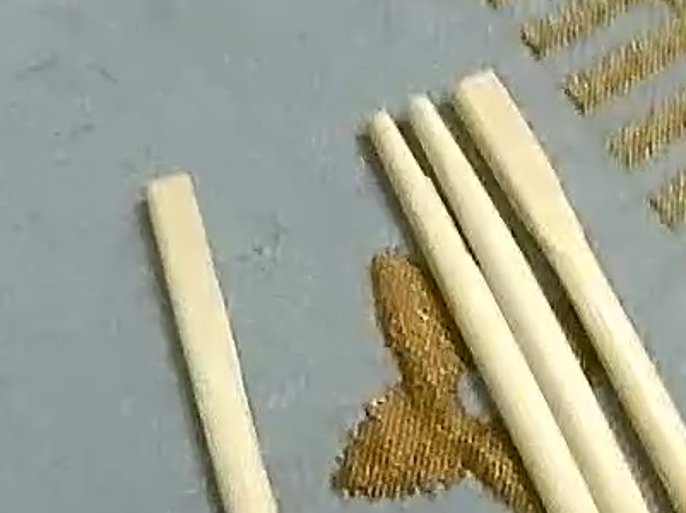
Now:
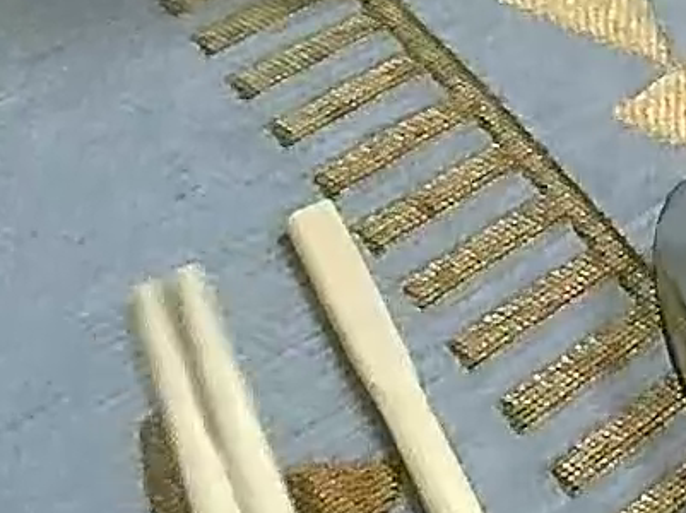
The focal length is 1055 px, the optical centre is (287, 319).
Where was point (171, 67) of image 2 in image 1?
out of view
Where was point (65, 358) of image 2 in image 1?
[290, 193]
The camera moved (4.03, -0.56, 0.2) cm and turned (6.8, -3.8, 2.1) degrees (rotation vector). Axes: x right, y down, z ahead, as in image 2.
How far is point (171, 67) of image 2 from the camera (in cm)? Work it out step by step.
Match in image 1: out of view, so can't triangulate
Depth by eye ≈ 16.2 cm
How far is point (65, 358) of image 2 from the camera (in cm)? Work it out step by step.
Match in image 1: (290, 193)
Lens distortion: small
With the camera's turn undone = (290, 193) rotated by (-6.8, 3.8, -2.1) degrees = (358, 317)
Parallax in x = 358 - 65 = 293 px
Pixels from centre = 358 - 287 = 71 px
Depth = (focal length · move right - pixels from centre · move ahead) / parallax = (1055 · 4.03 - 71 · 0.2) / 293 = (4251.65 - 14.2) / 293 = 4237.45 / 293 = 14.5 cm
